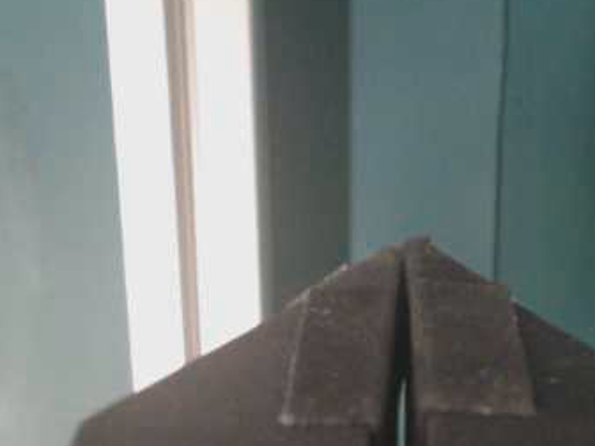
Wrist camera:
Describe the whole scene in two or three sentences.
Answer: Dark, worn-looking gripper fingers rise from the bottom of the view, with their tips close together. Behind them is a blurry blue-green surface with vertical lines, a dark grey vertical band and two very bright white vertical strips on the left.
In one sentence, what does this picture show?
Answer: It shows a dark gripper in front of blurry blue-green panels with bright white vertical strips to the left.
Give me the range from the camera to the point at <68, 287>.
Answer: 12.3 in, roughly.
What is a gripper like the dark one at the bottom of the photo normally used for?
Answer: It is normally used for grasping and holding objects so they can be picked up or moved.
